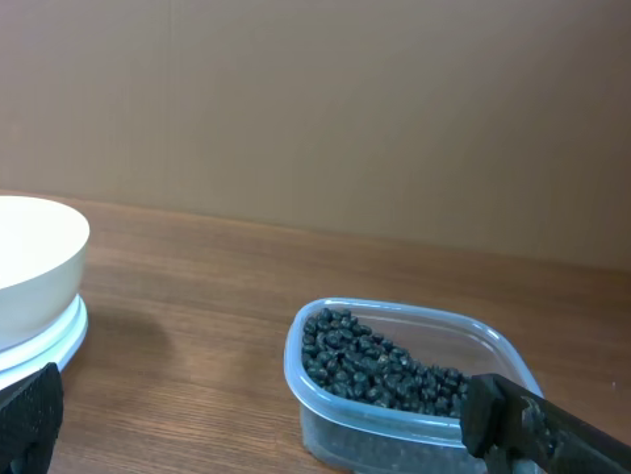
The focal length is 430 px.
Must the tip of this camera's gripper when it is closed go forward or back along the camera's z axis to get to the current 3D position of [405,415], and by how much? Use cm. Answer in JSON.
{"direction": "forward", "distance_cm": 15.0}

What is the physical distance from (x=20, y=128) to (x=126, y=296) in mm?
367

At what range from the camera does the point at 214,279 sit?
47.5 centimetres

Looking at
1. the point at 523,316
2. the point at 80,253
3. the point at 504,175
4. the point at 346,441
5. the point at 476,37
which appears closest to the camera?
the point at 346,441

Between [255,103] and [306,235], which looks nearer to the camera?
[255,103]

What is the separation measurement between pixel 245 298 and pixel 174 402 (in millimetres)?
155

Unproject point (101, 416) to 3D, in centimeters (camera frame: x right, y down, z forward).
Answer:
(-15.3, 12.9, 29.1)

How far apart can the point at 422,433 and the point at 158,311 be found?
273 millimetres

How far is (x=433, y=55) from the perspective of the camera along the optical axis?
54.6cm

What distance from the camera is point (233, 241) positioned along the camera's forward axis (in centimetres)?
56.7

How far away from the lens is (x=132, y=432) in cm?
28.3

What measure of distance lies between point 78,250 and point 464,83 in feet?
1.616

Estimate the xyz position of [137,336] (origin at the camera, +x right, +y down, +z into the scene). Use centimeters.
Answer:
(-16.1, 9.0, 37.1)

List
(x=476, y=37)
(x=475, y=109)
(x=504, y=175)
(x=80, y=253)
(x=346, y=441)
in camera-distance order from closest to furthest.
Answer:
(x=346, y=441)
(x=80, y=253)
(x=476, y=37)
(x=475, y=109)
(x=504, y=175)

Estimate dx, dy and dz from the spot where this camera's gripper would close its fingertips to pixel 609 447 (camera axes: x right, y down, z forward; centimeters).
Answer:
(5.3, -0.4, -2.7)

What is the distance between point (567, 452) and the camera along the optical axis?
71 millimetres

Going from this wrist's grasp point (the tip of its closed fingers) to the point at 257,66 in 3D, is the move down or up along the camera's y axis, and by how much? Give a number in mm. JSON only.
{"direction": "up", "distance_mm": 257}

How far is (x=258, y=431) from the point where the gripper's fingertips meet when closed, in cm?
23.6

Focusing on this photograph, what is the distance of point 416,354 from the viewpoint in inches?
13.62

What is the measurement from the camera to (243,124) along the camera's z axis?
0.581 meters

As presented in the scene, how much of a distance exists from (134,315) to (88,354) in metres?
0.064

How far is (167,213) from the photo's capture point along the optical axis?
2.024 ft

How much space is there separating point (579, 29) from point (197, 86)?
47.1 centimetres

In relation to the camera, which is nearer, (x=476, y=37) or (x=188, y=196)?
(x=476, y=37)

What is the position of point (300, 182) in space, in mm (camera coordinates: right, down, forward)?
(-23, -78, 615)

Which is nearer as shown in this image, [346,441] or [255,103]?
[346,441]

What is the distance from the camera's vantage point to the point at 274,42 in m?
0.539
